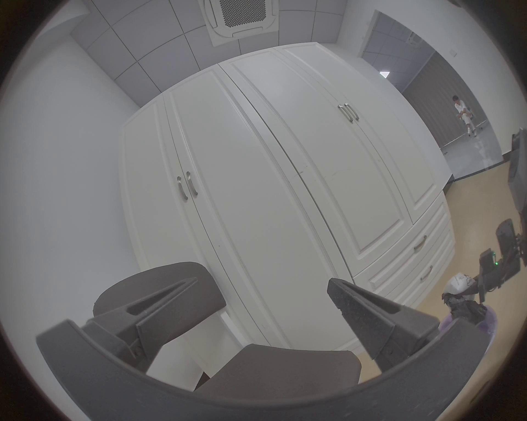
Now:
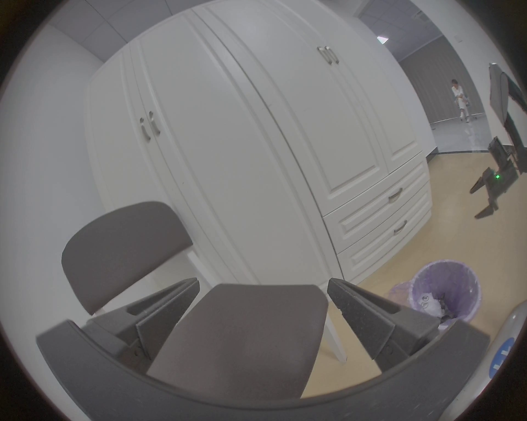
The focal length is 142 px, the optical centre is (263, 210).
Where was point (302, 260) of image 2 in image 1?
[332, 319]
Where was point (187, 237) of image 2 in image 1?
[221, 298]
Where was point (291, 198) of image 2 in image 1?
[323, 261]
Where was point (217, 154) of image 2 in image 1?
[253, 221]
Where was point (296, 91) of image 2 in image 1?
[323, 156]
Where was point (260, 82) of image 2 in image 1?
[290, 149]
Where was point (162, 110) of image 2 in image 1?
[199, 172]
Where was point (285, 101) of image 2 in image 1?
[314, 167]
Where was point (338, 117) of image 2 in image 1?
[363, 177]
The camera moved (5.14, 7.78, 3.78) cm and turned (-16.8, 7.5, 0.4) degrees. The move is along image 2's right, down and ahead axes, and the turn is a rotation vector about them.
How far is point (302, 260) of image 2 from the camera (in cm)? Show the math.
In image 1: (332, 319)
Lens distortion: too large to triangulate
Depth by eye ≈ 52.6 cm
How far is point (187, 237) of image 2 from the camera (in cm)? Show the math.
In image 1: (221, 298)
Lens distortion: too large to triangulate
Depth by eye ≈ 42.6 cm
